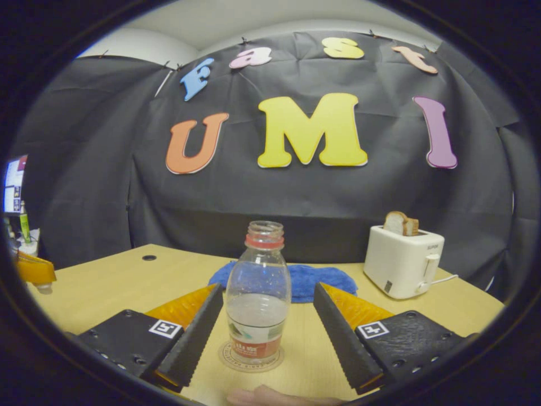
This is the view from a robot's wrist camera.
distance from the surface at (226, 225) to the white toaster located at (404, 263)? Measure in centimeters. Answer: 59.2 centimeters
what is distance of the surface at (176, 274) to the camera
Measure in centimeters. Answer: 43.0 centimeters
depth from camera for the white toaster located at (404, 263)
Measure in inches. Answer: 10.9 inches
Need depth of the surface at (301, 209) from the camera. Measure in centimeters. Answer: 56.6 centimeters
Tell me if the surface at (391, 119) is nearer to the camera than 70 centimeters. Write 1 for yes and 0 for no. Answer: 1
